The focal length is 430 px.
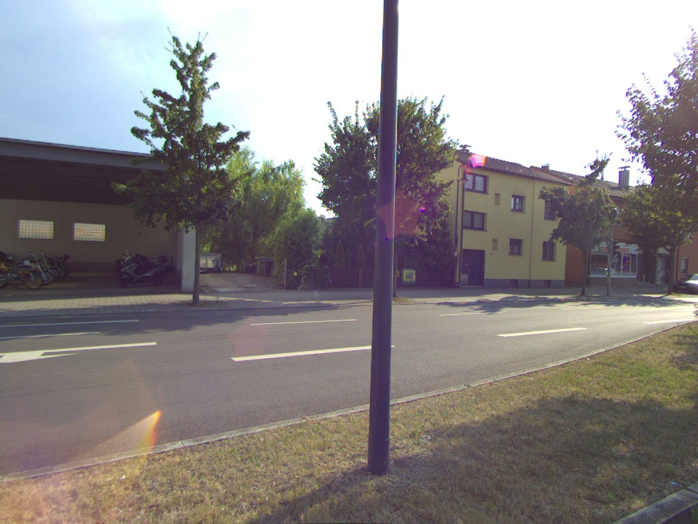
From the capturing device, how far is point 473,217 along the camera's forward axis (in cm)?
2729

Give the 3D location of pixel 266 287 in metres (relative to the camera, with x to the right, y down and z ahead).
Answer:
(-3.69, 1.10, 19.21)

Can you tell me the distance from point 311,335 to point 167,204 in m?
7.62

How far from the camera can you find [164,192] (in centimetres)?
1354

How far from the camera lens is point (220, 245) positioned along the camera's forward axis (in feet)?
92.0

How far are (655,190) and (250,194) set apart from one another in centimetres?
2315

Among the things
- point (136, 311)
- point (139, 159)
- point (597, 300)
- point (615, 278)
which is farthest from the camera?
point (615, 278)

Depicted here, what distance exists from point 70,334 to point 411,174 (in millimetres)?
13360

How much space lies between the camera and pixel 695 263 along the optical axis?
41.3 m

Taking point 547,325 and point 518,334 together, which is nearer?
point 518,334

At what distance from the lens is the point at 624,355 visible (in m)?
6.75

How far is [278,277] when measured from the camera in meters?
23.4

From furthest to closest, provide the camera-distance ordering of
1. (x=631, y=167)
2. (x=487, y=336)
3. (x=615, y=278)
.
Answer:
(x=615, y=278) > (x=487, y=336) > (x=631, y=167)

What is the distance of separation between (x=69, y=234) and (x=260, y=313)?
1058 inches

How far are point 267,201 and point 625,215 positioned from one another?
2488 cm

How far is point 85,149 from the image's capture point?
1555 cm

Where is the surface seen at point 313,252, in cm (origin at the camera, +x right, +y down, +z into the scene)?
(-227, -60, 2759)

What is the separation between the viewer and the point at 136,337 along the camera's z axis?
7887 mm

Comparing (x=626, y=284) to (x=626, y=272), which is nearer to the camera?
(x=626, y=284)

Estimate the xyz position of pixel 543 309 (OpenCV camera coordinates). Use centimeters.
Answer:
(663, 155, 1463)

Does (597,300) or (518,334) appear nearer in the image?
(518,334)

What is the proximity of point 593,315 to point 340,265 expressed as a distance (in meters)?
12.1

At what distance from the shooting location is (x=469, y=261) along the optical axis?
26.7 metres
